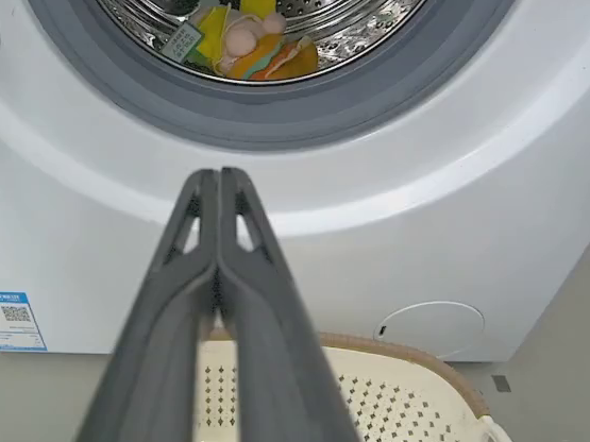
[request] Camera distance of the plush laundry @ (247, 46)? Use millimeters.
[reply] 559
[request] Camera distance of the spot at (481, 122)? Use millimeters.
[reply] 420
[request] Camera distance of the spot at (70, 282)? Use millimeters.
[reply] 499
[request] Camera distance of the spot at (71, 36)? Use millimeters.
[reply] 338
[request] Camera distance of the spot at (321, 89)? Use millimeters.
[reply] 442
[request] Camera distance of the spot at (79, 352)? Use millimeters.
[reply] 589
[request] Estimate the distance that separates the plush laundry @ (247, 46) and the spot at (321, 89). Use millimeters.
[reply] 161
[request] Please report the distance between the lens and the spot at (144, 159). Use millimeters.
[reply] 422
